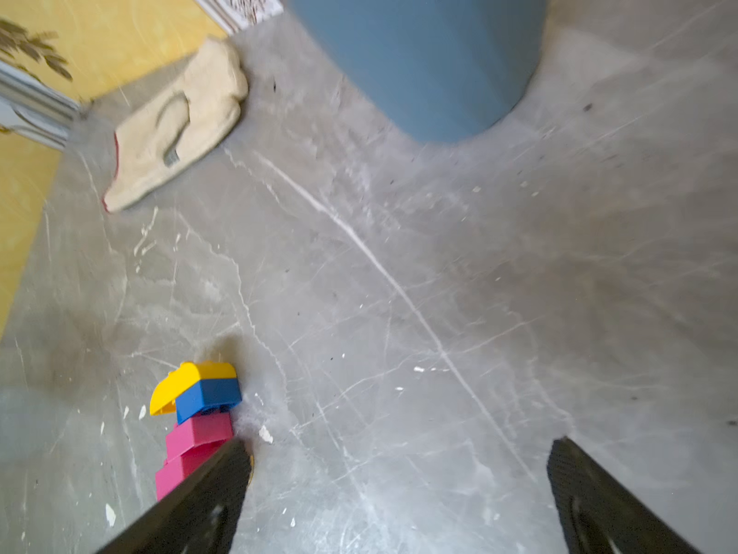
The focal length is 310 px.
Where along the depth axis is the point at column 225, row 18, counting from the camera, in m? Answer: The camera is 0.402 metres from the point at column 225, row 18.
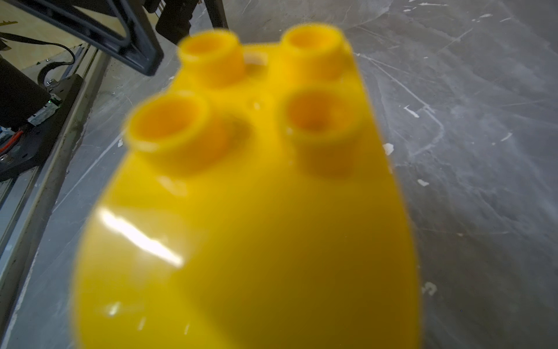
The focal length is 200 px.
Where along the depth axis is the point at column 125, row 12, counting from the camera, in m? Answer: The camera is 0.084 metres from the point at column 125, row 12.
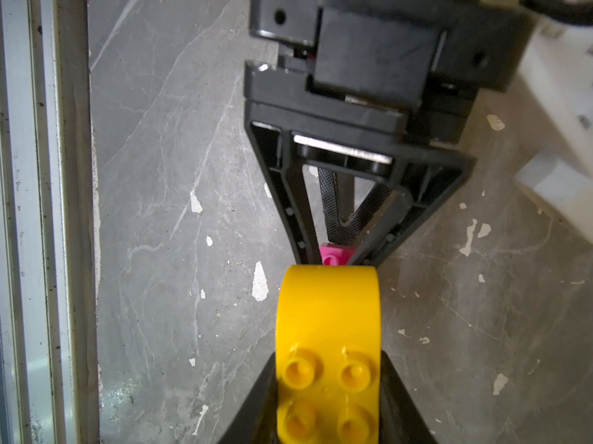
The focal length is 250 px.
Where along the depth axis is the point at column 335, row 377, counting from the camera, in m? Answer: The camera is 0.072 metres from the point at column 335, row 377.
